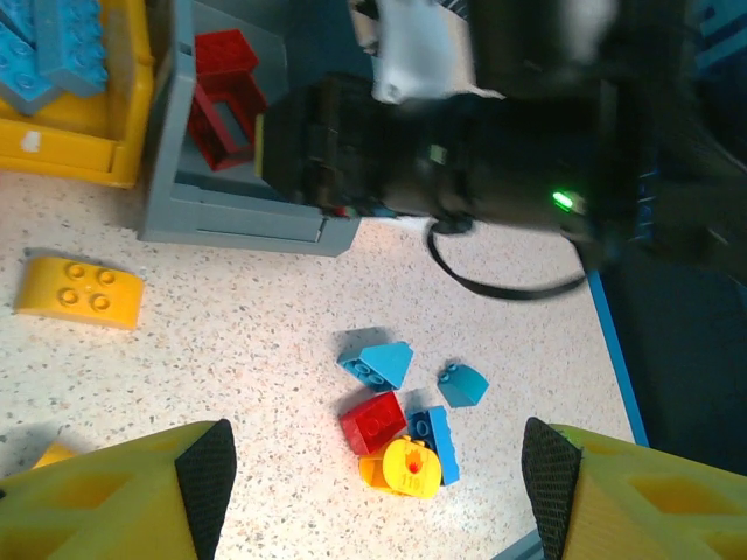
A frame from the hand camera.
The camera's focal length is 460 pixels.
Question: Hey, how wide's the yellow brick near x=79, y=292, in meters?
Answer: around 0.036 m

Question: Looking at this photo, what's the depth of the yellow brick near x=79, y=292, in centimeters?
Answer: around 26.2 cm

